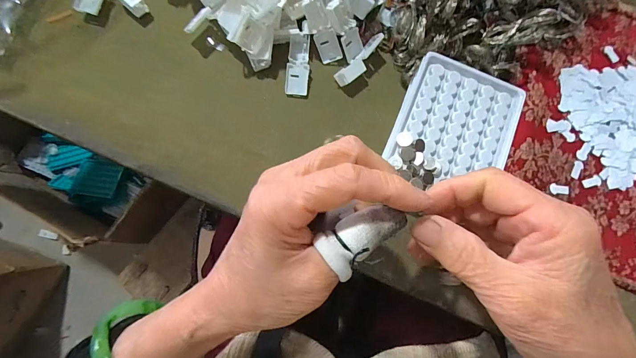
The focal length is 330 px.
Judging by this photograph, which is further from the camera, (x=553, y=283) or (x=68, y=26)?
(x=68, y=26)

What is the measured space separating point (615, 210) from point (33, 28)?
0.547 m

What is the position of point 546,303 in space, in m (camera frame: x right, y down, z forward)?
(0.100, 0.054, 0.143)

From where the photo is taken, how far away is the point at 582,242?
0.469 ft

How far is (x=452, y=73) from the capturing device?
0.289 m

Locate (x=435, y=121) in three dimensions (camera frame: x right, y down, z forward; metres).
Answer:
(0.101, -0.049, 0.280)

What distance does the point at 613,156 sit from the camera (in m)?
0.296

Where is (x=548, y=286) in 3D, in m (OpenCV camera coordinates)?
(0.102, 0.047, 0.144)

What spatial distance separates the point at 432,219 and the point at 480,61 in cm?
19.4

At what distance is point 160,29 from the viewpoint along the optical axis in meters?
0.300

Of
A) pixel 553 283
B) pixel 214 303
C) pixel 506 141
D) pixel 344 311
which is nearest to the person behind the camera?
pixel 553 283

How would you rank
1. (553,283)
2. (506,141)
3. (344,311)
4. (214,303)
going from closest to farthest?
(553,283) < (214,303) < (506,141) < (344,311)

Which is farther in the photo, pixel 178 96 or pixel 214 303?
pixel 178 96

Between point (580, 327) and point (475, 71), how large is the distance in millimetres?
221

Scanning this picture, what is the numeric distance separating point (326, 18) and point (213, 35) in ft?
0.349

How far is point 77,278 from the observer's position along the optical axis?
940 millimetres

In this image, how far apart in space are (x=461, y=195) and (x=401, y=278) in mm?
118

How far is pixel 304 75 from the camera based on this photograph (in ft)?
0.963

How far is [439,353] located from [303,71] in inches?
11.59

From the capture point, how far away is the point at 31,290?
0.806 meters

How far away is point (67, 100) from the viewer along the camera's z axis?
276 mm

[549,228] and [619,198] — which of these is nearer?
[549,228]

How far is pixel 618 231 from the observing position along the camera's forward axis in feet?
0.941
